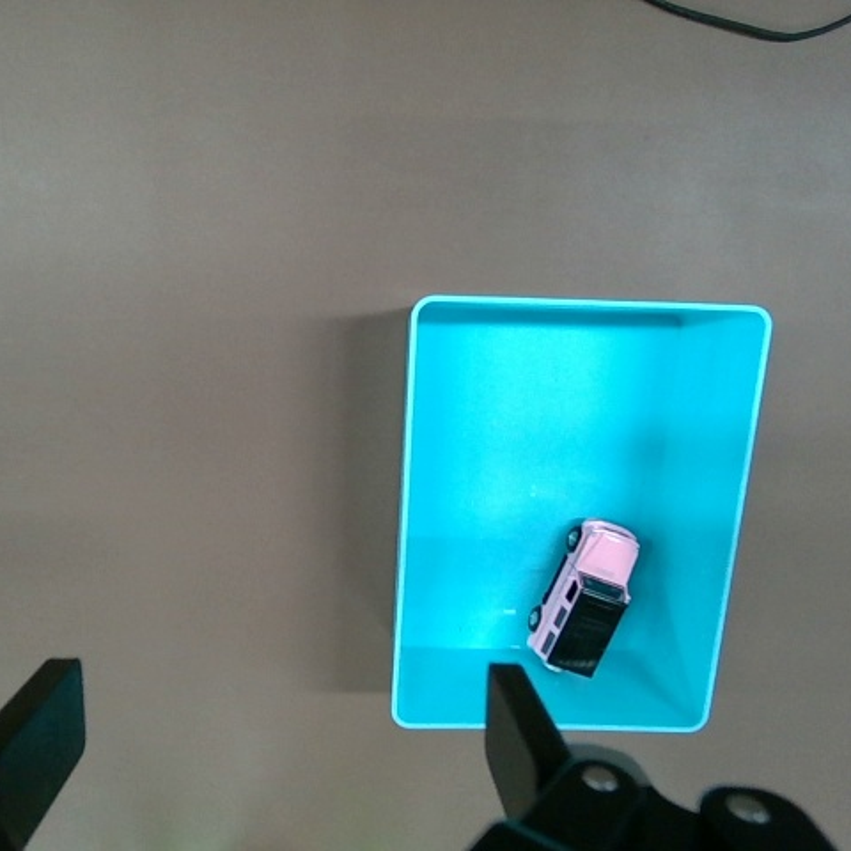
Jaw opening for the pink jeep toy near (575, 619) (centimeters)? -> around 5.6 centimeters
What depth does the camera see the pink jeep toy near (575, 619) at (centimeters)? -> around 52.0 centimeters
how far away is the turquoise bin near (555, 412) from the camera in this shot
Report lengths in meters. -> around 0.538 meters
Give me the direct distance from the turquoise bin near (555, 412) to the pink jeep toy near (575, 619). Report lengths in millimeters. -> around 160 millimeters
